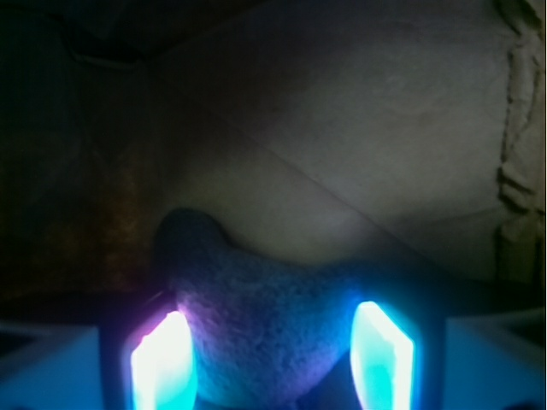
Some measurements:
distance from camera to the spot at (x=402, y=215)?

6.0 cm

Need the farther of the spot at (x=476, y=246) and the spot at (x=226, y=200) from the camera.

the spot at (x=226, y=200)

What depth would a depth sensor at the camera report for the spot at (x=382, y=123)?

6.0 cm

